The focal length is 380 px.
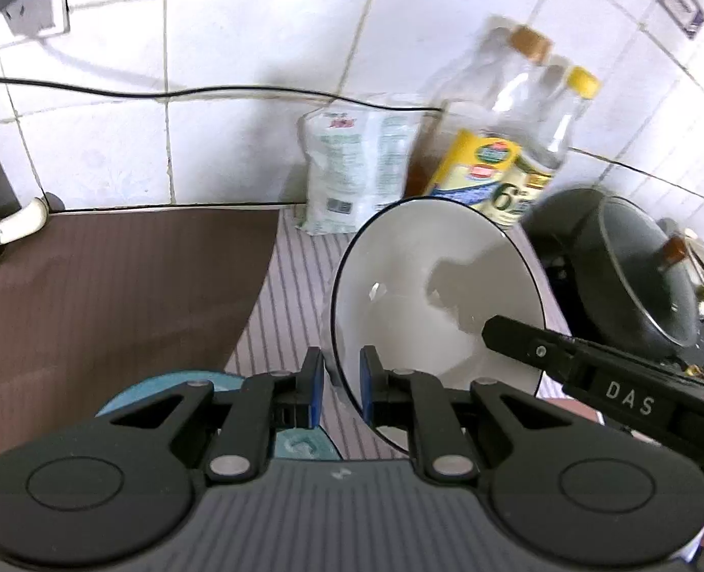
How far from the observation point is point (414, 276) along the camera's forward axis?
0.196m

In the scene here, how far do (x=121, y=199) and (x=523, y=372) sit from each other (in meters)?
0.398

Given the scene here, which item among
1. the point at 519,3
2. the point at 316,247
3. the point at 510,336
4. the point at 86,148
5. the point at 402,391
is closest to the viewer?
the point at 402,391

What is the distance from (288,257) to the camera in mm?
379

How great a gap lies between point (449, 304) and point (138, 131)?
0.299 metres

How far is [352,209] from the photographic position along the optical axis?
368 mm

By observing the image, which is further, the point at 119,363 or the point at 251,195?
the point at 251,195

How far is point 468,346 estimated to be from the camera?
199 millimetres

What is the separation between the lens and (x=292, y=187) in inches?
15.78

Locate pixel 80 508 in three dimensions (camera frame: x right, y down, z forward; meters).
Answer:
(-0.044, 0.037, 0.043)

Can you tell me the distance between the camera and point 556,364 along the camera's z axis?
167 millimetres

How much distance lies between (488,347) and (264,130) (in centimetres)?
27.0

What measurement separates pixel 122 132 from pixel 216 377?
235 mm

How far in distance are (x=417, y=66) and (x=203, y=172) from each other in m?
0.231

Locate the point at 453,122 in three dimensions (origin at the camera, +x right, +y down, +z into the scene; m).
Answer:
(0.095, -0.150, 0.321)

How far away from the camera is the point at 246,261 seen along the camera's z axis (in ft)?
1.186

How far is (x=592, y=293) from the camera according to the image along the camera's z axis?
0.423m

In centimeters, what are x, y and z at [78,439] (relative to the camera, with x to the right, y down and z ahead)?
(-5.6, 3.2, 5.9)

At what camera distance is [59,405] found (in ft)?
0.782

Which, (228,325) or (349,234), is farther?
(349,234)

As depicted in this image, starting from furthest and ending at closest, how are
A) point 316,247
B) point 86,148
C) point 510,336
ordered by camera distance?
point 316,247
point 86,148
point 510,336

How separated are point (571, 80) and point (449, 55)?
128mm

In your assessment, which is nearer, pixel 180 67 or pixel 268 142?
pixel 180 67
